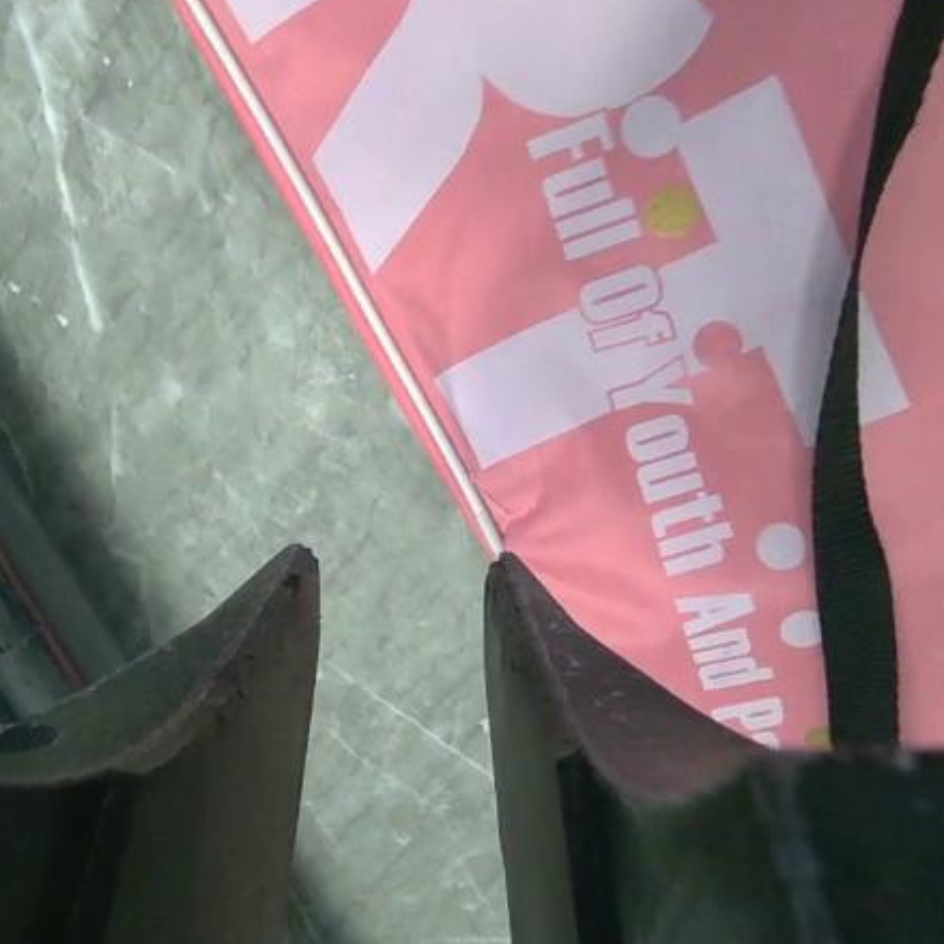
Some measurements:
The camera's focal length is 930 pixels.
**The pink bag at pixel column 560, row 110 is the target. Which way does the black strap at pixel column 850, row 558 have to move in the image to reach it, right or left?**
left

**I need the image direction: is the black strap at pixel column 850, row 558 up or down from the pink bag at pixel column 560, row 110 in this shot?**
down

